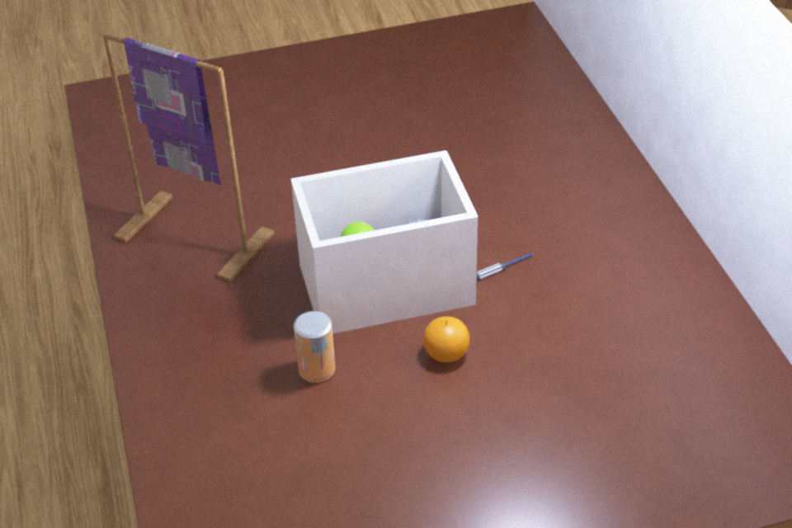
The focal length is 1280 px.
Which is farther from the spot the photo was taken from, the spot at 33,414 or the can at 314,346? The spot at 33,414 is further away.
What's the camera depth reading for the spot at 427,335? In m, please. Maybe 2.29m.
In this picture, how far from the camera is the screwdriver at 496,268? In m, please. Approximately 2.49m.
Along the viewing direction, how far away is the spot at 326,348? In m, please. Its depth is about 2.25m.
